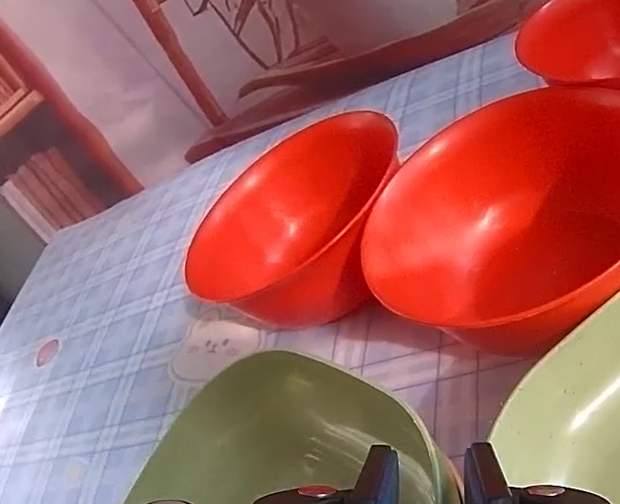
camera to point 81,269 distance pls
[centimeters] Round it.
Estimated at 55 centimeters.
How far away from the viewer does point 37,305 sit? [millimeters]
559 millimeters.
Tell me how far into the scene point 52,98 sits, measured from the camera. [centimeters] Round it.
It's about 65 centimeters away.
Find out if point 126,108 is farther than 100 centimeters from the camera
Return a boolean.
False
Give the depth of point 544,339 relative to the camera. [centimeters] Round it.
I'd say 20 centimeters.
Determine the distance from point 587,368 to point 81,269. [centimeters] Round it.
That's roughly 45 centimeters.
